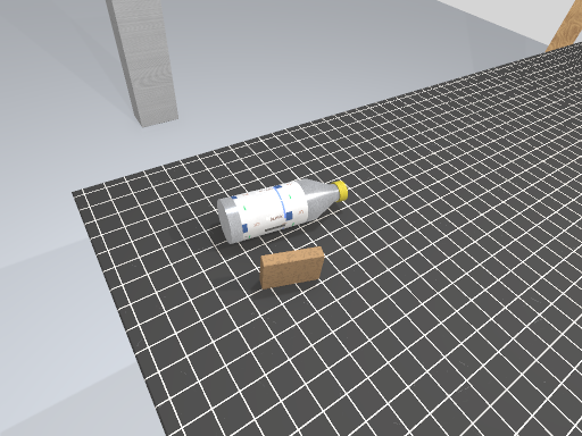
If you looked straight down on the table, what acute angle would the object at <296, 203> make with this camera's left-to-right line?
25 deg
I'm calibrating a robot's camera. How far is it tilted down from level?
46 deg
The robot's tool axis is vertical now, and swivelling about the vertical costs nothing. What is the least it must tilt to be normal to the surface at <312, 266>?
90 deg
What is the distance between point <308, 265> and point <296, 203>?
8.9 centimetres
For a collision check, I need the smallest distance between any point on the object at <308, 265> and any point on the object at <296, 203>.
5.1 centimetres
